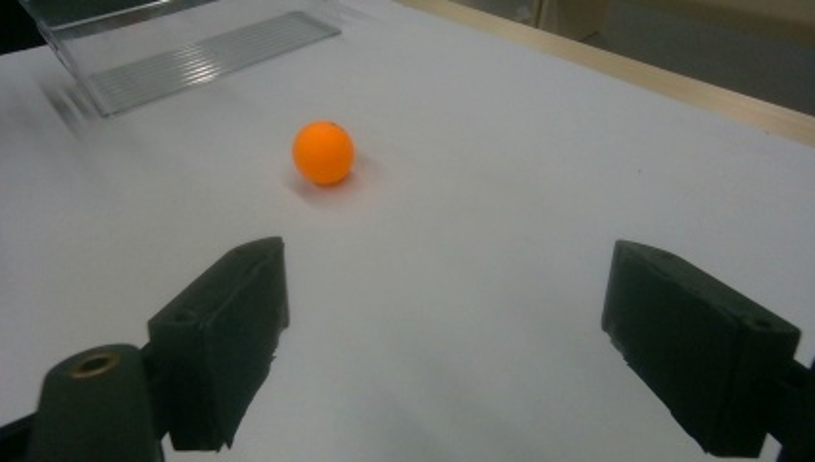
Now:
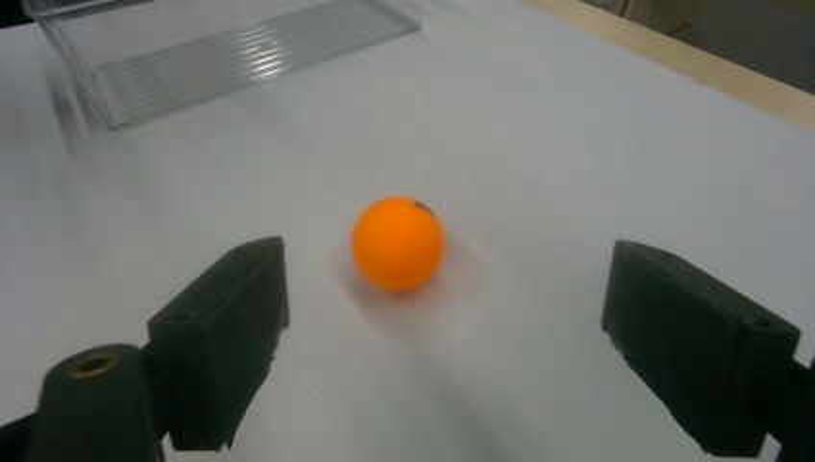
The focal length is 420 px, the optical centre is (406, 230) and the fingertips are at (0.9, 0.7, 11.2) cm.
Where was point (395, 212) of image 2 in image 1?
[318, 130]
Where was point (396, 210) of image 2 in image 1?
[318, 128]
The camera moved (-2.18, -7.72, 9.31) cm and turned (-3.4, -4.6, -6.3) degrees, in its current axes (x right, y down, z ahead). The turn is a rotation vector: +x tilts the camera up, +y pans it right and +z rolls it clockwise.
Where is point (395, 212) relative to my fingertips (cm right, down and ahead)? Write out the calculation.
Same point in image 1: (318, 130)
Lens distortion: small
Corrected for the turn = (318, 130) rotated by (3.4, 4.6, 6.3) degrees = (364, 97)
Disparity in y = 97 - 212 = -115 px
Pixels from centre = 97 - 230 = -133 px
Depth = (focal length · move down - pixels from centre · move ahead) / disparity = (420 · (-7.72) - (-133) · 9.31) / (-115) = (-3242.4 - (-1238.23)) / (-115) = -2004.17 / (-115) = 17.4 cm
Right of the camera = (x - centre x) · depth / focal length = (395 - 406) · 17.4 / 420 = -0.5 cm
Down from the camera = (y - centre y) · depth / focal length = (212 - 230) · 17.4 / 420 = -0.7 cm
Offset = (right, down, depth) - fingertips = (-0.5, -0.7, 17.4) - (0.9, 0.7, 11.2) = (-1.4, -1.4, 6.2) cm
Between the fingers? no
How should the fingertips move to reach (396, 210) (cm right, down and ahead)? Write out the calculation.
Same point in image 1: (318, 128)
Lens distortion: small
Corrected for the turn = (318, 128) rotated by (3.4, 4.6, 6.3) degrees = (365, 95)
Disparity in y = 95 - 210 = -115 px
Pixels from centre = 95 - 230 = -135 px
Depth = (focal length · move down - pixels from centre · move ahead) / disparity = (420 · (-7.72) - (-135) · 9.31) / (-115) = (-3242.4 - (-1256.85)) / (-115) = -1985.55 / (-115) = 17.3 cm
Right of the camera = (x - centre x) · depth / focal length = (396 - 406) · 17.3 / 420 = -0.4 cm
Down from the camera = (y - centre y) · depth / focal length = (210 - 230) · 17.3 / 420 = -0.8 cm
Offset = (right, down, depth) - fingertips = (-0.4, -0.8, 17.3) - (0.9, 0.7, 11.2) = (-1.3, -1.5, 6.1) cm
Between the fingers? no
